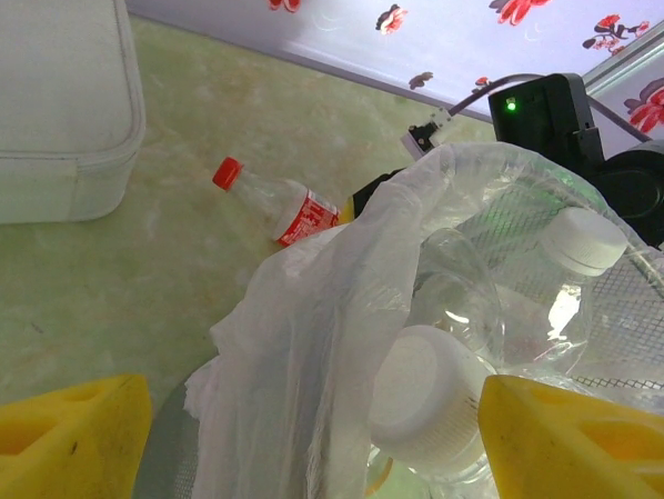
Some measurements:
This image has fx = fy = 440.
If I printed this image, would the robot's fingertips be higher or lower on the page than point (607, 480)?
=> In the image, the robot's fingertips appear higher than point (607, 480).
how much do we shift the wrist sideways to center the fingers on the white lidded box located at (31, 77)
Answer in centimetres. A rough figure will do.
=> 20 cm left.
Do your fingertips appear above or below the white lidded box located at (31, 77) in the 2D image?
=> The fingertips appear below the white lidded box located at (31, 77) in the 2D image.
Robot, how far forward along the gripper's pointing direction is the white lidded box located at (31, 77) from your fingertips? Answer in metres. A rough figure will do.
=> Roughly 0.24 m ahead of the tips.
